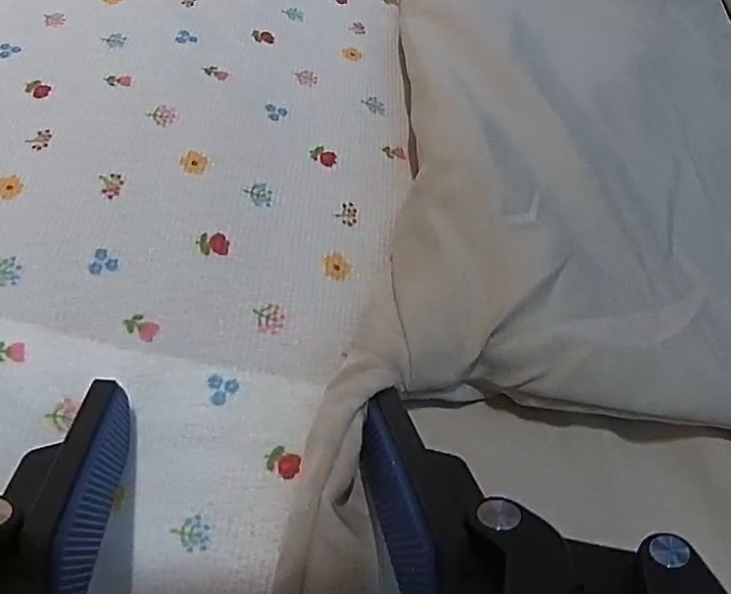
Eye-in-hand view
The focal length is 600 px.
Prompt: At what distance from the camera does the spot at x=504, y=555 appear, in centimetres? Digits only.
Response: 7.6

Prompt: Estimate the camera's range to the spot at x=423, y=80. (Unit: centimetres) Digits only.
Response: 17.9

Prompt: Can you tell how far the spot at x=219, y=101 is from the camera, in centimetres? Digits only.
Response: 16.4

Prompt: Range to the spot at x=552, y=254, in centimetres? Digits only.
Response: 15.2

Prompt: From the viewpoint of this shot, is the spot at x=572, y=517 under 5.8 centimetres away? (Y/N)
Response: N

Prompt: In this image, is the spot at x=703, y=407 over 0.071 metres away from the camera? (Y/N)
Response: Y

